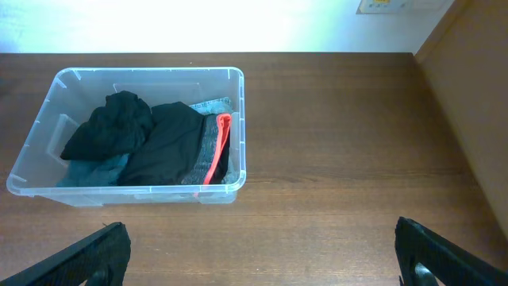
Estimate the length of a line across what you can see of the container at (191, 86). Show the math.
True size: about 38.8 cm
Edge pixels: (27, 137), (244, 136)
Apparent size = sqrt((244 - 27)^2 + (137 - 136)^2) = 217 px
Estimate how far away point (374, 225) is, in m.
0.53
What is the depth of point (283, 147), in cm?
61.8
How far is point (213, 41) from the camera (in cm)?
75.2
